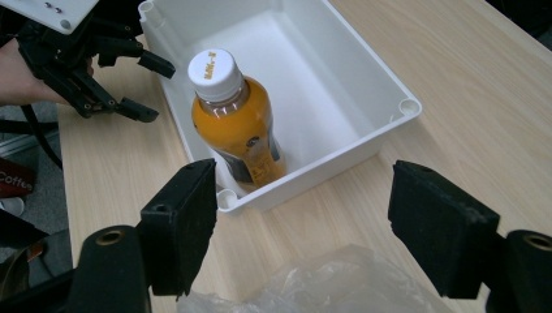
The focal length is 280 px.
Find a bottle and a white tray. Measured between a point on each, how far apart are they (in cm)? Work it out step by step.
Bottle: pixel (231, 107), depth ≈ 18.5 cm
White tray: pixel (341, 101), depth ≈ 34.1 cm
Difference across the image ≈ 11.4 cm
Depth difference = 34.1 - 18.5 = 15.6 cm
Total distance = sqrt(difference across the image^2 + depth difference^2) = sqrt(11.4^2 + 15.6^2) = 19.3 cm
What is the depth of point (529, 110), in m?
0.313
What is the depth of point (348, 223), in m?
0.286
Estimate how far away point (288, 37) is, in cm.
39.8
